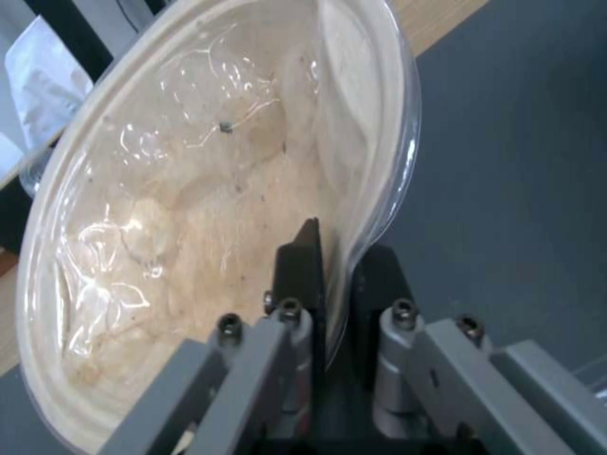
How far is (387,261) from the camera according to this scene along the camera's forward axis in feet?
0.365

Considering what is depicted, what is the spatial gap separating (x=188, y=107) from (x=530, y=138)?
0.186 metres

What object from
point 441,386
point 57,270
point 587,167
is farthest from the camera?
point 57,270

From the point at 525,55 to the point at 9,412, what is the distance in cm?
42.8

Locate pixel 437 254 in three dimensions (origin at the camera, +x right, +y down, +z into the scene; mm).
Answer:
(62, 9, 143)

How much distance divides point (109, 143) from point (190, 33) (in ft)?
0.225

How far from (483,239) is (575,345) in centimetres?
4.3

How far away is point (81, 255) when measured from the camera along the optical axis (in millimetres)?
173

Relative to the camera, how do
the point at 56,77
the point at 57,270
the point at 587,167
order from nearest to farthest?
the point at 587,167, the point at 57,270, the point at 56,77

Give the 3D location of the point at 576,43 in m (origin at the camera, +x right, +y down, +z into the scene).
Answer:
(0.146, -0.075, 0.163)

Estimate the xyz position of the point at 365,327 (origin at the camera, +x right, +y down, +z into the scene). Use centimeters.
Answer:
(1.9, 2.3, 9.5)

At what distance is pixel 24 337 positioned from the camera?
15.7 cm

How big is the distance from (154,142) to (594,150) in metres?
0.225

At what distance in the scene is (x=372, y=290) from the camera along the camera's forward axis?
101 mm

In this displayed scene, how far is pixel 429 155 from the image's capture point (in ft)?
0.572

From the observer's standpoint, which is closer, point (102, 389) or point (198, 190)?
point (102, 389)

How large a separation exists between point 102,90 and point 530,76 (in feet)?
0.798

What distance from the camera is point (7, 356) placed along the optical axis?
30.8cm

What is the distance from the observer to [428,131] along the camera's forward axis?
183 mm

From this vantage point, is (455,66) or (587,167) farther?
(455,66)

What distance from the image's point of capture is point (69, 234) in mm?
174

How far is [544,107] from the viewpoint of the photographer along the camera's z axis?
0.153 m

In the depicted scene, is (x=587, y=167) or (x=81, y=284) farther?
(x=81, y=284)
